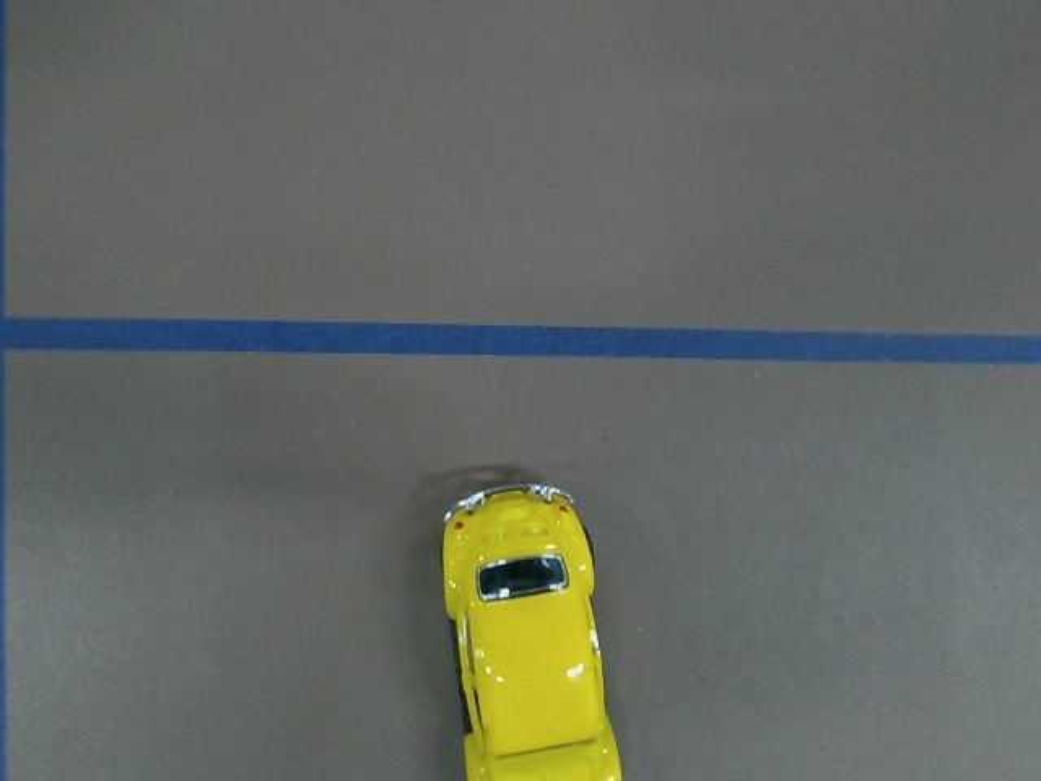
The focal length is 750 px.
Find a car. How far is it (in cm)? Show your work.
Position in the image: (518, 549)
Opposite edges: (453, 646), (595, 628)
Apparent size = sqrt((595 - 453)^2 + (646 - 628)^2) = 143 px
Physical size ≈ 4.3 cm
Distance from the camera = focal length * physical size / apparent size = 750 * 4.3 / 143 = 22.6 cm
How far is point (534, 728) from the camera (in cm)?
21.3
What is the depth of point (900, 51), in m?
0.258
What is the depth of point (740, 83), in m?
0.254
